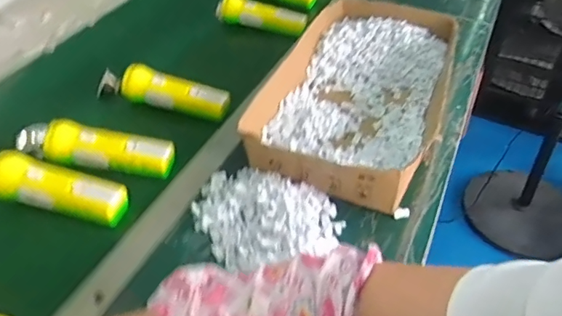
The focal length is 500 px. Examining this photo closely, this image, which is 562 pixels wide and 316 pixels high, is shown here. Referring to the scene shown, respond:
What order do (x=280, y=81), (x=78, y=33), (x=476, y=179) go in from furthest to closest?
(x=476, y=179)
(x=78, y=33)
(x=280, y=81)

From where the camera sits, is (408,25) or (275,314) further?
(408,25)

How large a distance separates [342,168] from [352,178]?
1.9 cm

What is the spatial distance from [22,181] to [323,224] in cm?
37.3

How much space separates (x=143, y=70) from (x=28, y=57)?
0.289m

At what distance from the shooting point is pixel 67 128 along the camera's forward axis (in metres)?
0.698

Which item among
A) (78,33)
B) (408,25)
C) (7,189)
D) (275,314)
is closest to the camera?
(275,314)

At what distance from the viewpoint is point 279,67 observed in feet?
2.541

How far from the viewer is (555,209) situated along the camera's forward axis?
1.473 meters

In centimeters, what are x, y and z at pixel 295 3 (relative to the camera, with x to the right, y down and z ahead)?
(3.2, -33.2, 105.7)

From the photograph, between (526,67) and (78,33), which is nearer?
(78,33)

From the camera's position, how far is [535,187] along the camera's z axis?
1.494 m

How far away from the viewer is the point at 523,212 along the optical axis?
1440 millimetres

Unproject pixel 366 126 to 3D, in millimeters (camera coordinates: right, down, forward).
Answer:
(131, -48, 747)

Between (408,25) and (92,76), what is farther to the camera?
(92,76)

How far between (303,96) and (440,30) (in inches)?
11.63

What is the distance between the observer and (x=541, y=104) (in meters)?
1.766

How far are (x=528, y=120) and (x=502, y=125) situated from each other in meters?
0.103

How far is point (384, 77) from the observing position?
83.4 cm

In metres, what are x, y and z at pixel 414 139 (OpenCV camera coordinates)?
(0.188, -0.027, 0.686)

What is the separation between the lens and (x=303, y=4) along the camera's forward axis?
41.46 inches

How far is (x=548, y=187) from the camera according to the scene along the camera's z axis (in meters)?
1.510

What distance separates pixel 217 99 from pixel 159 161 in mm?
146
